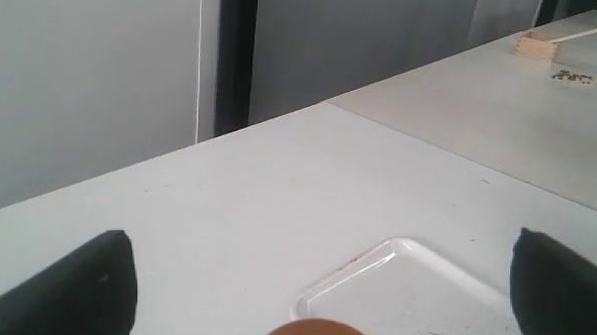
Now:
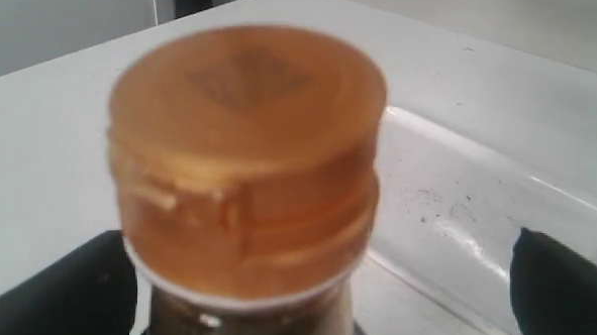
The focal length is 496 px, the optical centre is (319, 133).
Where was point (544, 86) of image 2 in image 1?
[555, 226]
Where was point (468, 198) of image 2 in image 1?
out of view
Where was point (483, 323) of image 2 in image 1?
out of view
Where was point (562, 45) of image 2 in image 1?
[574, 183]
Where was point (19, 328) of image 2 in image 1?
on the gripper
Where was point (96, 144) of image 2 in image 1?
[142, 263]
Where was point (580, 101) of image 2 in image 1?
[588, 245]
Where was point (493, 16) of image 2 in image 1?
[510, 147]
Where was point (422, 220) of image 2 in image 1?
out of view
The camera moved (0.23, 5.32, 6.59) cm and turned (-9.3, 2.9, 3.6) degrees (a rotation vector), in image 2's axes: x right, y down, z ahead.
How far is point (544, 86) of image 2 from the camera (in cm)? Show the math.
Match in image 1: (555, 226)
Lens distortion: small
Without the rotation = (555, 226) rotated by (9.3, -2.9, -3.6) degrees = (524, 130)
Parallax in y = 130 - 86 = 44 px
Pixels from centre = 130 - 133 = -3 px
Depth = (focal length * move down - pixels from centre * move ahead) / parallax = (496 * 5.32 - (-3) * 6.59) / 44 = (2638.72 - (-19.77)) / 44 = 2658.49 / 44 = 60.4 cm
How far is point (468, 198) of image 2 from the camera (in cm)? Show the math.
Match in image 1: out of view, so can't triangulate
Depth by eye ≈ 43.1 cm
